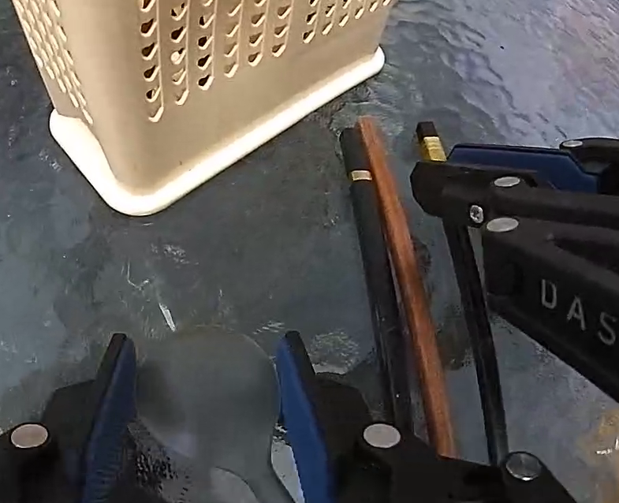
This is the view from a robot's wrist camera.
Q1. distance the translucent grey plastic spoon at x=210, y=393 and point x=257, y=430
Report lengths in meters. Digits only.
A1. 0.016

Q2. The translucent grey plastic spoon at x=210, y=393 or point x=66, y=35: which one is farther away from the camera?
A2. translucent grey plastic spoon at x=210, y=393

Q3. Need to know if point x=388, y=203 is further from the camera than point x=257, y=430.
A3. yep

